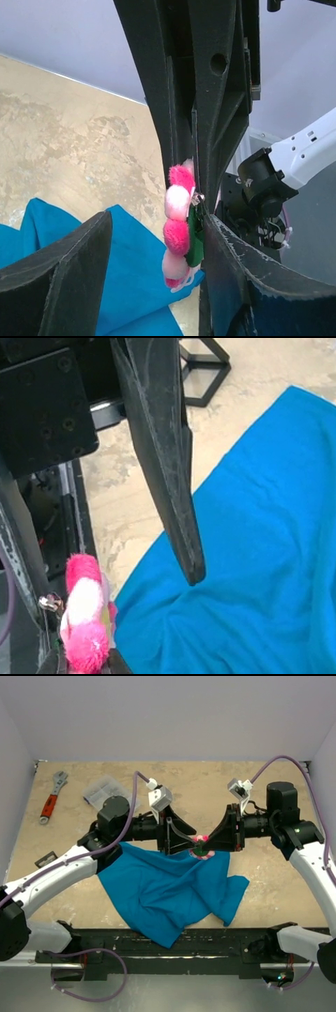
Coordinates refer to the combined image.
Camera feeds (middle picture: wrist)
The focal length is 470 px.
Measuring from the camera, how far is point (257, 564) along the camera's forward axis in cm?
46.6

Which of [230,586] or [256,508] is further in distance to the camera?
[256,508]

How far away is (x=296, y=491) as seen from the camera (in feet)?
1.620

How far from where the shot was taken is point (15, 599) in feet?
1.888

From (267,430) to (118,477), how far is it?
0.198m

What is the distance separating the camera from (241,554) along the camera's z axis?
48.0 cm

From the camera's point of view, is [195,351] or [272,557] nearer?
[272,557]

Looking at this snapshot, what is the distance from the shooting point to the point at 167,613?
468 mm

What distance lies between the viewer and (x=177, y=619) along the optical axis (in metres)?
0.461

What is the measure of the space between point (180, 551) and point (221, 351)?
51.8cm

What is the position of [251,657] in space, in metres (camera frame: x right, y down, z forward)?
(0.072, 0.133, 0.413)

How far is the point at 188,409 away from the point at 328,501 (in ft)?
0.828

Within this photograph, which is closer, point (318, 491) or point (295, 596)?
point (295, 596)

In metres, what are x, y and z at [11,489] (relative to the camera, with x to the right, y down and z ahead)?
(-0.053, -0.006, 0.153)

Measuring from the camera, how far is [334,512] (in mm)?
426

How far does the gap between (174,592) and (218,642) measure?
7.4cm

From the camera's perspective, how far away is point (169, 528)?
0.501 feet
